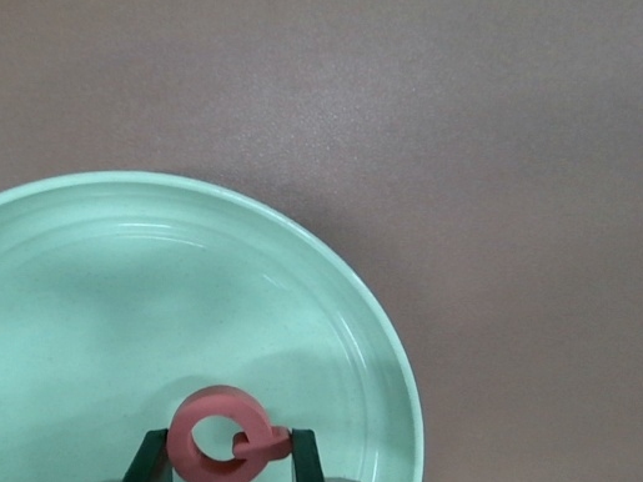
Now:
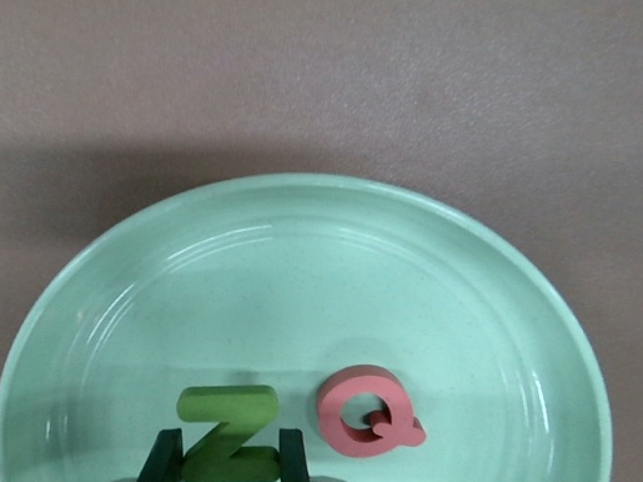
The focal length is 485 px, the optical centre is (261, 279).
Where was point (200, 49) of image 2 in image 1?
out of view
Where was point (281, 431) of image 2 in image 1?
on the gripper
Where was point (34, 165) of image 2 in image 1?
out of view
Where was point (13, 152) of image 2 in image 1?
out of view
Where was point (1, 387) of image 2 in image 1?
out of view
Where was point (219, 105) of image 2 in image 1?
out of view
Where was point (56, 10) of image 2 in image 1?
out of view
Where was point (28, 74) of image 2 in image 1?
out of view
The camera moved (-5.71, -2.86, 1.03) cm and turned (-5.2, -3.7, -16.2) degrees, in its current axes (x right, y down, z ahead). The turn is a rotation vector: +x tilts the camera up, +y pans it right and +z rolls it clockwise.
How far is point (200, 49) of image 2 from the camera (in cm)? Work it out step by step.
Same point in image 1: out of view, so can't triangulate
Estimated depth ≈ 14.8 cm
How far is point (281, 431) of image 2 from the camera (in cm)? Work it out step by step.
Same point in image 1: it moves with the camera, so can't triangulate
Estimated depth ≈ 15.4 cm
